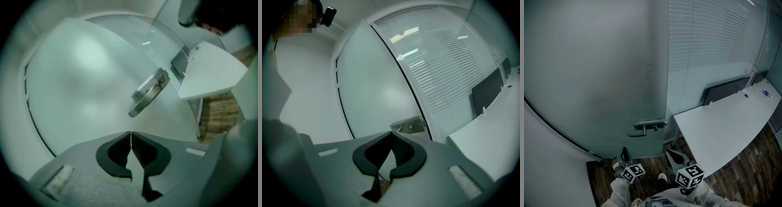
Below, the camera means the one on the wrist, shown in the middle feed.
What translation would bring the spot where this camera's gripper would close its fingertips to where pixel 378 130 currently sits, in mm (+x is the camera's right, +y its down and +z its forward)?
(-115, 215, 429)

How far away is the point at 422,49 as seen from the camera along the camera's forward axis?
1.185 ft

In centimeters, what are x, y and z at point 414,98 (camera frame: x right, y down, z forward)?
(16.6, -2.5, 42.6)

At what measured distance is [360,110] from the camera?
0.599 metres

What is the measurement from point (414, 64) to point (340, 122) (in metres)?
1.101

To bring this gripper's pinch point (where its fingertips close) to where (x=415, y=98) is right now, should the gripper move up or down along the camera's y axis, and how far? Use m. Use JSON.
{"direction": "up", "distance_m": 0.078}

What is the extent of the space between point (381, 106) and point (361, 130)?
398 millimetres

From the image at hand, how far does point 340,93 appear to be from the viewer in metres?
0.724

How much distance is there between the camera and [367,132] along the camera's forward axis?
0.588 meters

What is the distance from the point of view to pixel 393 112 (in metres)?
0.483

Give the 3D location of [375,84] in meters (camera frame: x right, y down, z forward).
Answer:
(-0.149, -0.157, 0.522)

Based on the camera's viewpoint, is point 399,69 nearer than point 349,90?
Yes

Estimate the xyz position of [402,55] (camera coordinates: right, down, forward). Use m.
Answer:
(0.086, -0.376, 0.412)

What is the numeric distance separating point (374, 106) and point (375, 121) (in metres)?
0.141

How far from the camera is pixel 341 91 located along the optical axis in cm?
70.9

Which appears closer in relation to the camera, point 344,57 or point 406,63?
point 406,63

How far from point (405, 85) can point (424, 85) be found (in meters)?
0.136

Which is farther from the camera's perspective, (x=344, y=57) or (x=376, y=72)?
(x=344, y=57)

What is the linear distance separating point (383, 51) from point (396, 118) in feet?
2.041

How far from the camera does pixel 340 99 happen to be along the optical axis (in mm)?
713

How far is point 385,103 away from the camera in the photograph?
501 mm

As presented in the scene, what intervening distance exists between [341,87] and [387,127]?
2.706 feet

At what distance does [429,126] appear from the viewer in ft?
1.231

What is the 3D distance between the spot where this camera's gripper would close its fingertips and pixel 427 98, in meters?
0.384

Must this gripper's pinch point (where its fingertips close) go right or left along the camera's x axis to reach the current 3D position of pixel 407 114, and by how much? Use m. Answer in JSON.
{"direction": "right", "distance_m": 0.124}

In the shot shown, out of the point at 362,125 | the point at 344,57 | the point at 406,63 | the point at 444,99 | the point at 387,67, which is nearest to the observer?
the point at 444,99

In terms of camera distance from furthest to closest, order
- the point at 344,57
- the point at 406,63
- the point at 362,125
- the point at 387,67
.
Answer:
the point at 344,57, the point at 362,125, the point at 387,67, the point at 406,63
